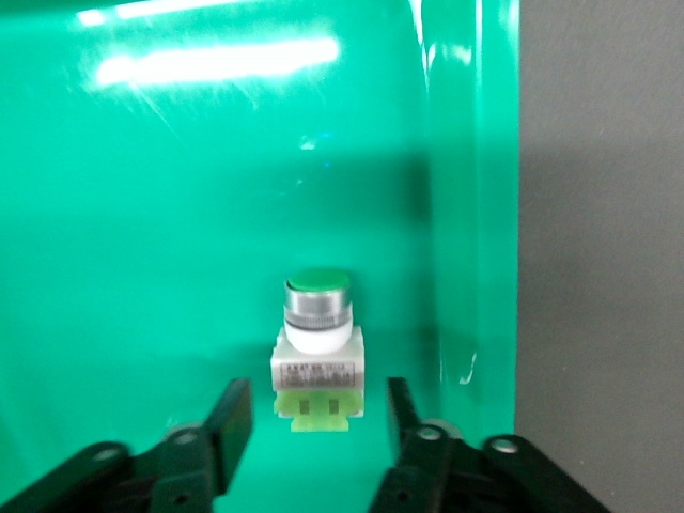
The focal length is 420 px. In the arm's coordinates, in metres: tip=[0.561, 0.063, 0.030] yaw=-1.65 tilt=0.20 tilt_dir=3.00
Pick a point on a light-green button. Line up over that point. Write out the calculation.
Light-green button: pixel (315, 340)
Spot straight below the gripper: (320, 406)
Offset right in the image ≈ 0.000 m
Offset up in the image ≈ 0.029 m
Image right, in the arm's axes = (cos(yaw), sin(yaw)) = (cos(-1.65), sin(-1.65)) = (-0.079, -0.997)
Image up, in the arm's axes = (-sin(yaw), cos(yaw)) = (0.997, -0.079)
Move = offset right × image right + offset up × image up = 0.000 × (-0.079, -0.997) + 0.029 × (0.997, -0.079) = (0.029, -0.002) m
New position = tip + move = (0.561, 0.063) + (0.029, -0.002) = (0.590, 0.061) m
Distance to move = √(0.029² + (-0.002)²) = 0.029 m
Lined up before the move (within 0.02 m)? 0.029 ≥ 0.02, so no
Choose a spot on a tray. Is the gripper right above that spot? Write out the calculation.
Tray: pixel (160, 213)
Spot straight below the gripper: (320, 406)
Offset right in the image ≈ -0.065 m
Offset up in the image ≈ 0.078 m
Image right, in the arm's axes = (cos(yaw), sin(yaw)) = (cos(-1.65), sin(-1.65)) = (-0.079, -0.997)
Image up, in the arm's axes = (-sin(yaw), cos(yaw)) = (0.997, -0.079)
Move = offset right × image right + offset up × image up = -0.065 × (-0.079, -0.997) + 0.078 × (0.997, -0.079) = (0.083, 0.059) m
New position = tip + move = (0.561, 0.063) + (0.083, 0.059) = (0.644, 0.122) m
Distance to move = √(0.083² + 0.059²) = 0.102 m
Lined up (within 0.02 m)? 0.102 ≥ 0.02, so no
